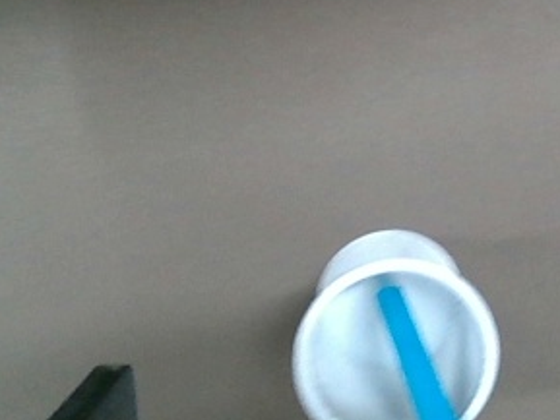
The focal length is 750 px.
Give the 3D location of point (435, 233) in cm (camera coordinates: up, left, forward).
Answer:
(-1.3, -8.9, 42.7)

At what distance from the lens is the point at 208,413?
45.2 centimetres

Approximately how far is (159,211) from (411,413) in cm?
17.7

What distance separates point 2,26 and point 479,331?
30.8cm

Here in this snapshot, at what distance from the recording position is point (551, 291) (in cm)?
42.5

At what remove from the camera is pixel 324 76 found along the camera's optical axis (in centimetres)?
42.3

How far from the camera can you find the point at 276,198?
433 millimetres

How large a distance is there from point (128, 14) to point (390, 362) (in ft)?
0.804

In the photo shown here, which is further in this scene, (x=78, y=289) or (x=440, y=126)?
(x=78, y=289)

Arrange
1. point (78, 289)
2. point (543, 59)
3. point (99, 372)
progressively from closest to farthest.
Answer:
point (99, 372), point (543, 59), point (78, 289)

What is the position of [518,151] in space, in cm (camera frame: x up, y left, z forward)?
(3.3, -13.7, 41.7)

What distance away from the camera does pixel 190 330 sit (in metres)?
0.446

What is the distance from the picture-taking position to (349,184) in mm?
428

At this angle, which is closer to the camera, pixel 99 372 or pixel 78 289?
pixel 99 372

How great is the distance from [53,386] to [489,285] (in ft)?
0.831

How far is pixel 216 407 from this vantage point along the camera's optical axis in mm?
451

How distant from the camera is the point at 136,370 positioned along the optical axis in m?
0.452

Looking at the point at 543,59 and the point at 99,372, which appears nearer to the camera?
the point at 99,372

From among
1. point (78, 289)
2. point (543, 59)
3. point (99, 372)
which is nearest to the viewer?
point (99, 372)

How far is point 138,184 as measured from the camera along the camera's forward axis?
43.9 centimetres

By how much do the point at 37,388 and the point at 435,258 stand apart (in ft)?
0.772

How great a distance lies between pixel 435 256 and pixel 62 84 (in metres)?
0.230

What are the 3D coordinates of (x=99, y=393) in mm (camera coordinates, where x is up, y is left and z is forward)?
(-33, 32, 149)
